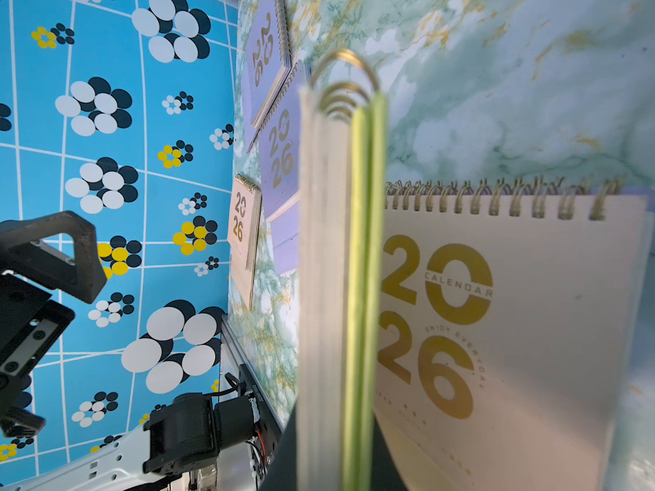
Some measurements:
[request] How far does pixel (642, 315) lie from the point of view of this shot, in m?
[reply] roughly 0.103 m
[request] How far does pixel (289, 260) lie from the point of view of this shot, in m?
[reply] roughly 0.346 m
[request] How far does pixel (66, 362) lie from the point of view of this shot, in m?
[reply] roughly 0.560 m
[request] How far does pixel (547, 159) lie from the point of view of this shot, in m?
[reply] roughly 0.127 m
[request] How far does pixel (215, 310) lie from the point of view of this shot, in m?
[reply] roughly 0.707 m
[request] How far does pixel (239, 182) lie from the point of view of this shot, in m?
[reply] roughly 0.524 m
